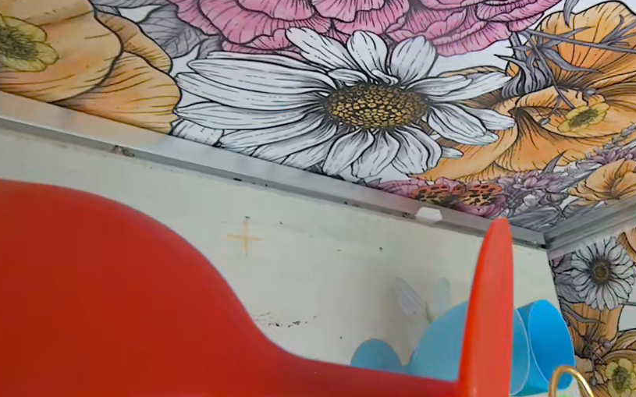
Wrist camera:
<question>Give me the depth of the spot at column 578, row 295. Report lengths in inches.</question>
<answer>About 35.5 inches</answer>
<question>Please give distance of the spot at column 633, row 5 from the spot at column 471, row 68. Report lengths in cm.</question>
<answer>About 15.5 centimetres</answer>
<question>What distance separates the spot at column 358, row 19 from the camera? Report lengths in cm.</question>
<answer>About 41.5 centimetres</answer>
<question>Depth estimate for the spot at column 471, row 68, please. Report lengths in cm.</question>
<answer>About 47.3 centimetres</answer>
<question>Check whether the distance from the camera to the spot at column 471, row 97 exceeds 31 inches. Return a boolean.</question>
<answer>False</answer>
